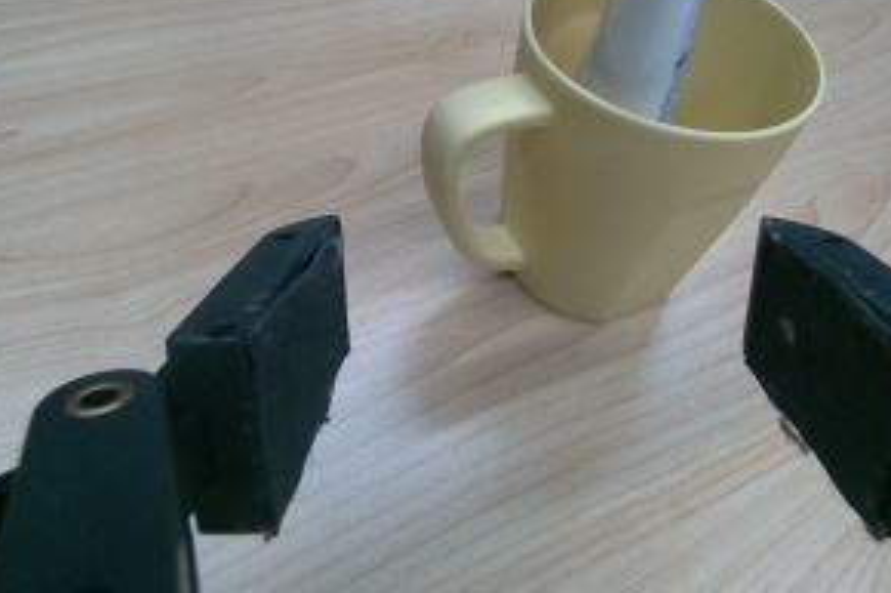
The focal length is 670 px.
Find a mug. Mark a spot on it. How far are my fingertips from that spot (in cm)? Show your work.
Where the fingertips would meet: at (546, 262), depth: about 11.2 cm
Mug: at (628, 185), depth: about 17.9 cm
Forward = object depth - fingertip depth = 17.9 - 11.2 = 6.7 cm
Right of the fingertips: about 2.8 cm
Down from the fingertips: about -1.7 cm
Straight-line distance = sqrt(forward^2 + right^2 + down^2) = sqrt(6.7^2 + 2.8^2 + (-1.7)^2) = 7.5 cm
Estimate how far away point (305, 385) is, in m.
0.082
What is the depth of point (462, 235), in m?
0.208
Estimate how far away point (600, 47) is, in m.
0.167
